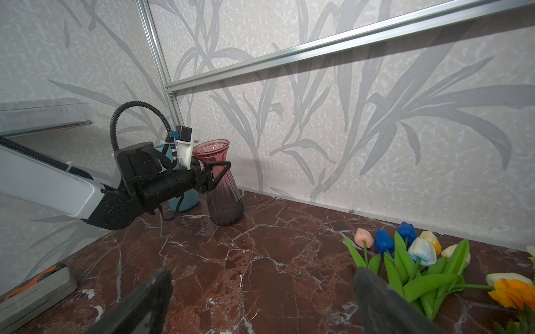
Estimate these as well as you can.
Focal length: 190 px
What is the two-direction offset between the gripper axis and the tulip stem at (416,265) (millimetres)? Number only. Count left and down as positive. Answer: [-265, 190]
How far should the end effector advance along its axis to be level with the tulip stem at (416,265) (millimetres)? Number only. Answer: 148
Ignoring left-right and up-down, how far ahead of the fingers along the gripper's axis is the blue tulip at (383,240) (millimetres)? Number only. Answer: 208
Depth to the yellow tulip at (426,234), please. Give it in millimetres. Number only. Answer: 358
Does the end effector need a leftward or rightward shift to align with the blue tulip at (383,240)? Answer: right
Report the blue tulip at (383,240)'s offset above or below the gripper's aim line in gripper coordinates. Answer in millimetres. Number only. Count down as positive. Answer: 201
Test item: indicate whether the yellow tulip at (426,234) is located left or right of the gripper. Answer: right
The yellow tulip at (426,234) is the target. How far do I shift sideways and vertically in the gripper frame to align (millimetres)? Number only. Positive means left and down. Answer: [-320, 180]
